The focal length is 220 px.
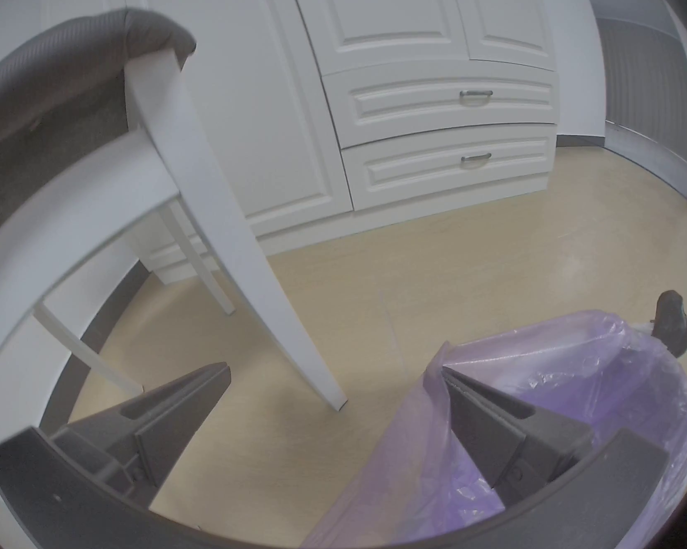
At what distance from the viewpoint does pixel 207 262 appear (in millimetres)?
663

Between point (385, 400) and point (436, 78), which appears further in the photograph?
point (436, 78)

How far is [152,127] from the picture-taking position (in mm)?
60

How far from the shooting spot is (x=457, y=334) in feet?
1.182

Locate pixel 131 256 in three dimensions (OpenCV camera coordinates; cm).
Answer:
(-96.3, -7.0, 70.8)

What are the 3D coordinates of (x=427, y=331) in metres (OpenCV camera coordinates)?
(0.154, 0.105, 0.379)

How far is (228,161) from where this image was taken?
0.463 m

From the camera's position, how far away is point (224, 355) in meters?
0.422

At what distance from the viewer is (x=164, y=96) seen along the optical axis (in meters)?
0.057

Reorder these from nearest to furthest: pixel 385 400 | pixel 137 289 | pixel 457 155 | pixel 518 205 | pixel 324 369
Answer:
pixel 324 369, pixel 385 400, pixel 457 155, pixel 518 205, pixel 137 289

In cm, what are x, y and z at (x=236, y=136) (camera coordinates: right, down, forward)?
(-25.7, -34.0, 42.8)

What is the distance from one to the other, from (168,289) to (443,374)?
36.61 inches

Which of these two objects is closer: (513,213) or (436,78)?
(436,78)

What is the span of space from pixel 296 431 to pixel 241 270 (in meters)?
0.301

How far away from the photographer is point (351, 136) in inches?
18.57

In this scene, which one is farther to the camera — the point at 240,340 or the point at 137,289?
the point at 137,289

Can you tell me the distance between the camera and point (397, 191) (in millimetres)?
589

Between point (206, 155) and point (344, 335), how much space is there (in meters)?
0.380

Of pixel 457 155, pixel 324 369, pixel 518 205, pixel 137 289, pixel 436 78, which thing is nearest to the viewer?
pixel 324 369

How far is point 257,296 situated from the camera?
13.4 cm

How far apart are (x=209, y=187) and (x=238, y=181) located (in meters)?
0.507

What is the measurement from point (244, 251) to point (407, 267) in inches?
17.89

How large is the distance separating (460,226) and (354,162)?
0.358m
